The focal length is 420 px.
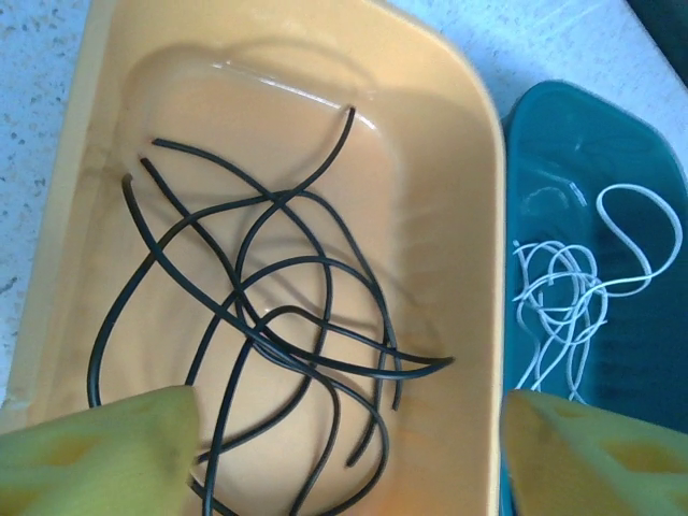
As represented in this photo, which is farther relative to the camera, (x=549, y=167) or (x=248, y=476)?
(x=549, y=167)

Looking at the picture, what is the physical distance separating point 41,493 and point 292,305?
142mm

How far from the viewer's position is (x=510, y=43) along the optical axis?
30.6 cm

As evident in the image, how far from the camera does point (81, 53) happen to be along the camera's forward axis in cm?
11.1

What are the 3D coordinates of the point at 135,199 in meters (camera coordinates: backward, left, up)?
(-0.169, 0.084, 0.024)

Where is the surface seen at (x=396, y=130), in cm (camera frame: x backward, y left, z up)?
(-22.4, -2.8, 6.8)

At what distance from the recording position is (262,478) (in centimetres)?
18.2

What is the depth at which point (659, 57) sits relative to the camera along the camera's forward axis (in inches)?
16.52

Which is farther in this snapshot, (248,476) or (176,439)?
(248,476)

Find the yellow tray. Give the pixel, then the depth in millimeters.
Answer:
[462, 215], 198 millimeters

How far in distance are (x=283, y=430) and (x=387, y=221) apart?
0.386ft

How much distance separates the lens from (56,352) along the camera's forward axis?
0.110 m

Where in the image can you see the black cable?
(258, 342)

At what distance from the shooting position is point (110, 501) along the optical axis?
6.1 centimetres

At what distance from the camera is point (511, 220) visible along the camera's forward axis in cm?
18.6

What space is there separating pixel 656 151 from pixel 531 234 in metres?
0.089

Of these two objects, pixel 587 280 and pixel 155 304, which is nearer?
pixel 155 304

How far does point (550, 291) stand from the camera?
0.934 ft

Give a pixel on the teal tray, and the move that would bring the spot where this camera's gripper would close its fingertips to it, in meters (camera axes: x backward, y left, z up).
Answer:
[634,366], offset (-0.179, -0.190, -0.037)

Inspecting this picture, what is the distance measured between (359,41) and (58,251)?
0.141m
